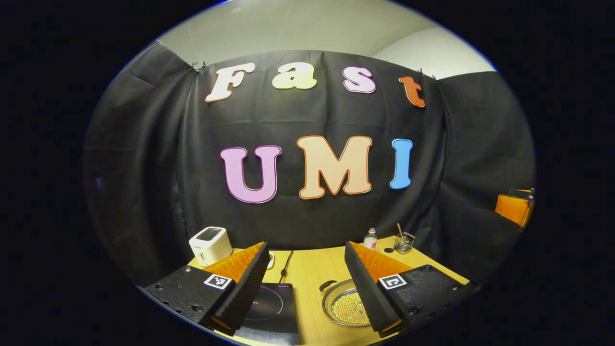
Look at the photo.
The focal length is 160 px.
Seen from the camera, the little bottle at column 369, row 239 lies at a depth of 576 millimeters.
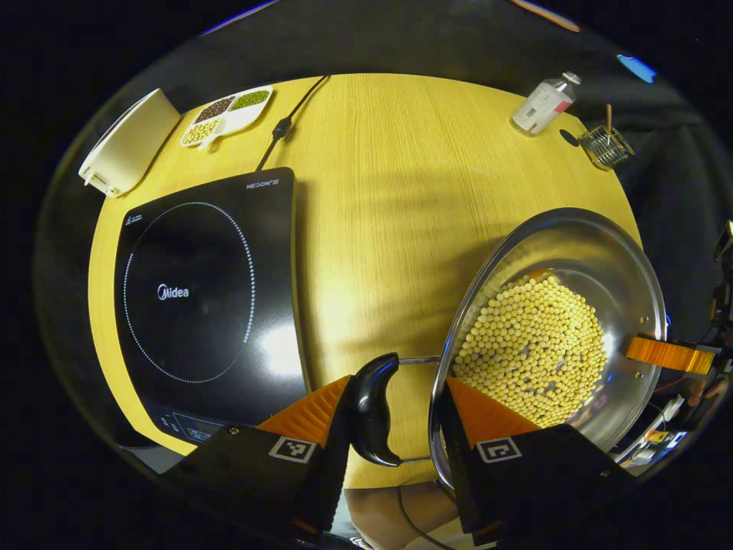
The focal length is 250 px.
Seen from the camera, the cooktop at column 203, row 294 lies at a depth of 194 millimeters.
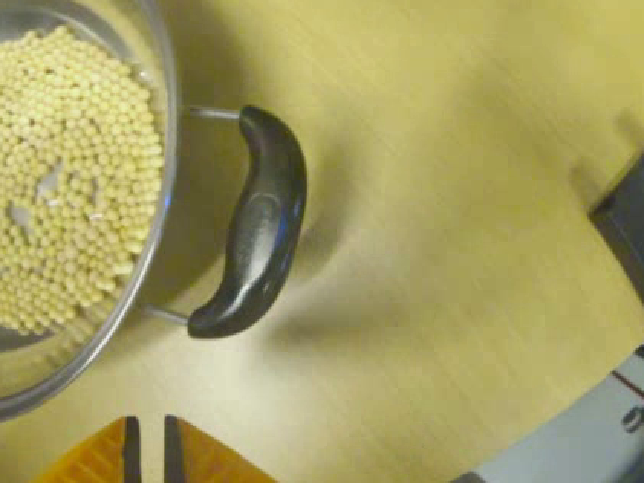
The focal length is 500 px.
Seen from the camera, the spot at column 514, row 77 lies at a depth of 208 millimeters.
